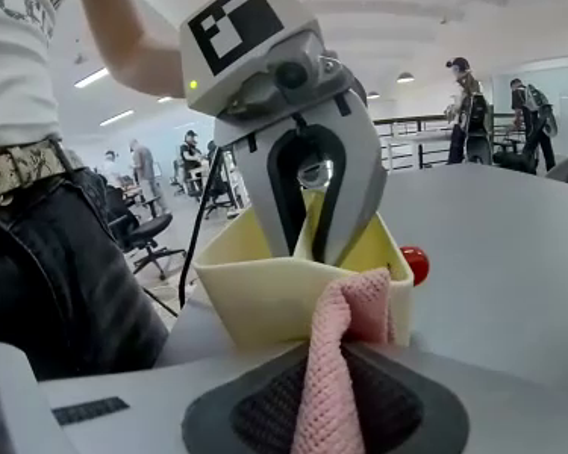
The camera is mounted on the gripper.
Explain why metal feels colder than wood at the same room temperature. Metal conducts heat away from your skin faster than wood does.
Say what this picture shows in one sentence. It shows a close-up view of a gripper reaching into a pale yellow container in a busy, brightly lit workspace.
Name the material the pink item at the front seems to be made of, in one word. Fabric
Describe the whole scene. A gripper with a black and white marker on top reaches into a pale yellow container on a grey table, while a pink cloth hangs in front of it. A person in a white top and dark trousers stands close by on the left. Behind them is a bright, open room with office chairs and several other people.
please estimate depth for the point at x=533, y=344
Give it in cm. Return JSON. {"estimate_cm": 9.1}
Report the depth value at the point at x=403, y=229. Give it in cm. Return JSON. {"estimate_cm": 32.1}
